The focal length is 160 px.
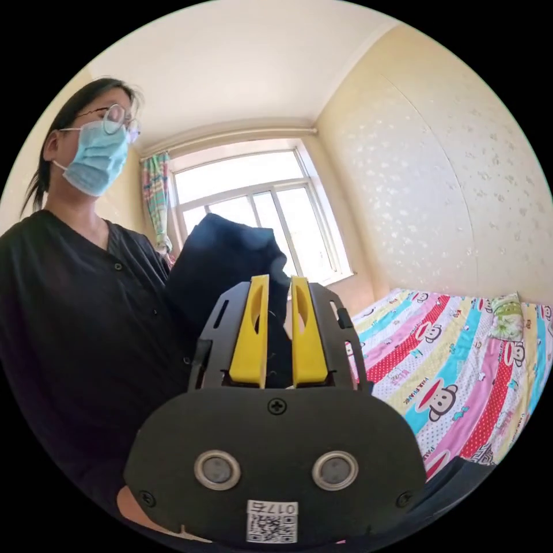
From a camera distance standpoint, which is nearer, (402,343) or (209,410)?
(209,410)

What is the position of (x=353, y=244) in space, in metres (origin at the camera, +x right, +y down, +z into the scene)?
(1.059, -0.510, 1.990)

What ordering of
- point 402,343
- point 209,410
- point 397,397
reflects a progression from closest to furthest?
point 209,410, point 397,397, point 402,343

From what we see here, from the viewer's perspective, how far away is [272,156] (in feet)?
6.932

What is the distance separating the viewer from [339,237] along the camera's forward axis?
1973 millimetres

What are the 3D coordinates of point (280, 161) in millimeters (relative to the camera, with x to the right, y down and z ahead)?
(75, -1922, 2133)

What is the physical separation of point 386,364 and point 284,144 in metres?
2.962

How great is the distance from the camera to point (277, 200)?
2.076 m

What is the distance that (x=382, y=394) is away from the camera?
0.569 m

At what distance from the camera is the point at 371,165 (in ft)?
4.487

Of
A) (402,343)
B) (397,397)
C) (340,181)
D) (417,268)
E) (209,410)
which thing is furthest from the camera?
(340,181)

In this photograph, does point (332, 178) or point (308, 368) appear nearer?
point (308, 368)

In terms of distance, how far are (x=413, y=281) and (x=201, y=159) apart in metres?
3.176

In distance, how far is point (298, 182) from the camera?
2.125 metres

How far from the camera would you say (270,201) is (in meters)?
2.082

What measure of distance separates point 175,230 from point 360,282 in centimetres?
244.2

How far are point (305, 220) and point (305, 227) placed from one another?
9.7 cm

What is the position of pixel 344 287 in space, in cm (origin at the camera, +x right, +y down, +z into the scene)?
(88.1, 6.8, 193.8)

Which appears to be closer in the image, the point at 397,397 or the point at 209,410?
the point at 209,410

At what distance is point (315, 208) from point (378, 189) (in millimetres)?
932

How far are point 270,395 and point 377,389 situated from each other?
0.916m

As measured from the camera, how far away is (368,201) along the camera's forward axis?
1.647 m

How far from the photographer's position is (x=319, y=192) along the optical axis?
2051mm
